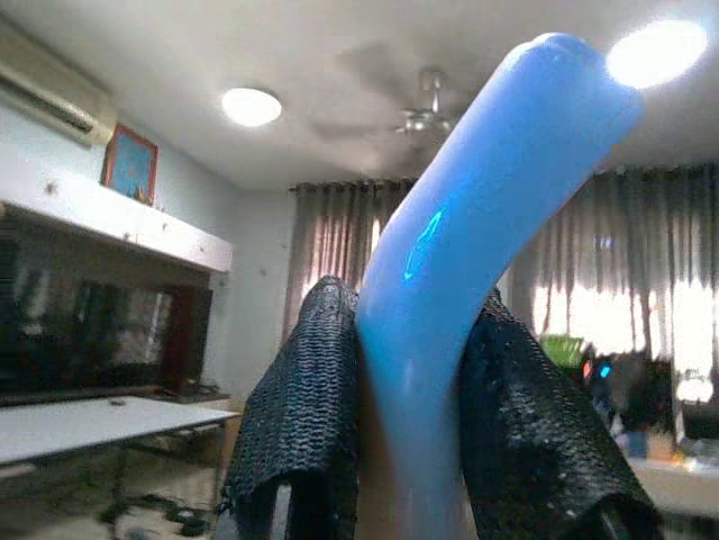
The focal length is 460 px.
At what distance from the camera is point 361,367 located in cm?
7.7

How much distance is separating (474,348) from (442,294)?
10mm

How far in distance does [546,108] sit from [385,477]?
0.217 ft

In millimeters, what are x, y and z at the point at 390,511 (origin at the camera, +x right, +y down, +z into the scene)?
(5, 43, 79)

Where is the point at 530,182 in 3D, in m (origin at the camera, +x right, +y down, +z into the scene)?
(0.028, -0.014, 0.074)

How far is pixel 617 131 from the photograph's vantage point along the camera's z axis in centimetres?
7.8

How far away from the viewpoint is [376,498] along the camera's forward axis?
0.079m

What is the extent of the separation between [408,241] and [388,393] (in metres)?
0.025

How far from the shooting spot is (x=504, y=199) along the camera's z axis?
74 millimetres

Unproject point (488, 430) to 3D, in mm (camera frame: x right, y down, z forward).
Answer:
(18, 22, 62)

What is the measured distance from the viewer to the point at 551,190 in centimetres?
7.6

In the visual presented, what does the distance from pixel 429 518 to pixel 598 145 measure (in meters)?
0.070

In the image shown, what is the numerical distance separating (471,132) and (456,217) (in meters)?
0.016

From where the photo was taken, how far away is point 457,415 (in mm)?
75

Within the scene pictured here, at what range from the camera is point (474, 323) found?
75 mm

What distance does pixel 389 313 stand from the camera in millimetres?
75

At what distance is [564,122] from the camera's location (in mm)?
73
